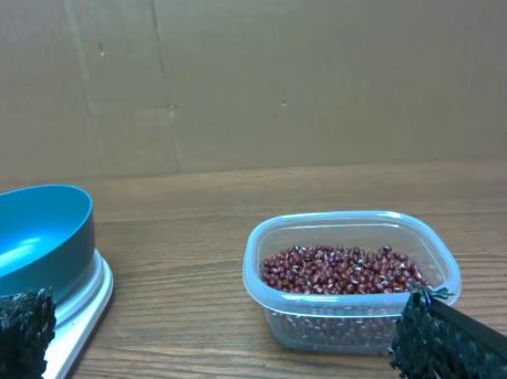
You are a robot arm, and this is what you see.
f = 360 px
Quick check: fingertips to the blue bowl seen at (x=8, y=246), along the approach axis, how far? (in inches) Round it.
The approach depth from the fingertips to the blue bowl seen at (x=8, y=246) is about 10 inches.
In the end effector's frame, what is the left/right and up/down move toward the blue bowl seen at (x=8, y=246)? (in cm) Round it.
To center the blue bowl seen at (x=8, y=246) on the tool axis, the gripper moves 24 centimetres to the left and 16 centimetres down.
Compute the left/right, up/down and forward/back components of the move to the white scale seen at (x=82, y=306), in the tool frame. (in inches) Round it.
In the end effector's own frame, reaching the white scale seen at (x=82, y=306) takes a move of 5 inches to the left, 7 inches down and 7 inches forward.
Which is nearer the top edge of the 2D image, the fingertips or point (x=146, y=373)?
The fingertips are nearer the top of the 2D image than point (x=146, y=373).
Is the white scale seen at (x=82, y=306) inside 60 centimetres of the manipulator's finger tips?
Yep.
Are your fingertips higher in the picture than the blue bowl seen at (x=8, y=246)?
Nope.
